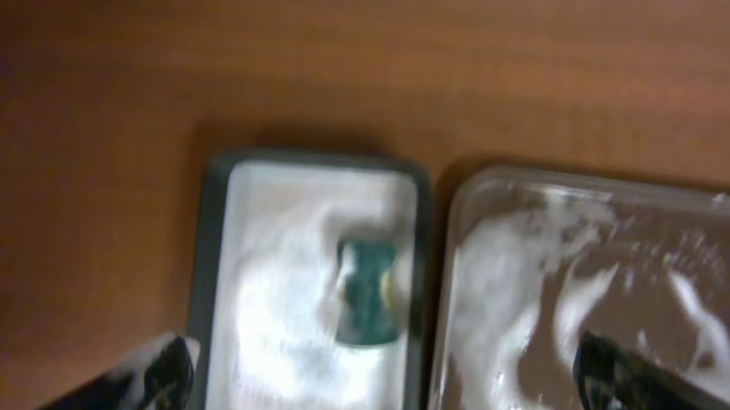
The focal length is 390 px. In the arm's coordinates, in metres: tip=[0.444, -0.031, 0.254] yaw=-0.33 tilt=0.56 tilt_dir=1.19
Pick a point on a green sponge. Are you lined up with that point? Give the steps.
Green sponge: pixel (367, 292)
Where the gripper would land: (374, 287)
Gap right in the picture ≈ -0.006 m
Gap up in the picture ≈ -0.005 m
Picture right, in the arm's axes = (cos(yaw), sin(yaw)) = (cos(-0.33), sin(-0.33)) = (0.946, -0.324)
Picture up, in the arm's axes = (-sin(yaw), cos(yaw)) = (0.324, 0.946)
Move = gap right * picture right + gap up * picture up = -0.006 * (0.946, -0.324) + (-0.005) * (0.324, 0.946) = (-0.007, -0.003) m
Target = tip + move = (0.444, -0.031) + (-0.007, -0.003) = (0.437, -0.034) m
Length of the move = sqrt((-0.007)^2 + (-0.003)^2) = 0.008 m
Lined up (within 0.02 m)? 0.008 < 0.02, so yes
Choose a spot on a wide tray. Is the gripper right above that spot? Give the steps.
Wide tray: pixel (451, 302)
Where the gripper would land: (374, 287)
Gap right in the picture ≈ 0.070 m
Gap up in the picture ≈ -0.015 m
Picture right, in the arm's axes = (cos(yaw), sin(yaw)) = (cos(-0.33), sin(-0.33)) = (0.946, -0.324)
Picture up, in the arm's axes = (-sin(yaw), cos(yaw)) = (0.324, 0.946)
Move = gap right * picture right + gap up * picture up = 0.070 * (0.946, -0.324) + (-0.015) * (0.324, 0.946) = (0.061, -0.037) m
Target = tip + move = (0.444, -0.031) + (0.061, -0.037) = (0.505, -0.068) m
Length of the move = sqrt(0.061^2 + (-0.037)^2) = 0.071 m
Lined up (within 0.02 m)? 0.071 >= 0.02, so no
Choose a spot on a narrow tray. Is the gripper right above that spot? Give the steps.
Narrow tray: pixel (207, 302)
Where the gripper would land: (374, 287)
Gap right in the picture ≈ -0.144 m
Gap up in the picture ≈ -0.017 m
Picture right, in the arm's axes = (cos(yaw), sin(yaw)) = (cos(-0.33), sin(-0.33)) = (0.946, -0.324)
Picture up, in the arm's axes = (-sin(yaw), cos(yaw)) = (0.324, 0.946)
Move = gap right * picture right + gap up * picture up = -0.144 * (0.946, -0.324) + (-0.017) * (0.324, 0.946) = (-0.142, 0.031) m
Target = tip + move = (0.444, -0.031) + (-0.142, 0.031) = (0.302, 0.000) m
Length of the move = sqrt((-0.142)^2 + 0.031^2) = 0.145 m
Lined up (within 0.02 m)? 0.145 >= 0.02, so no
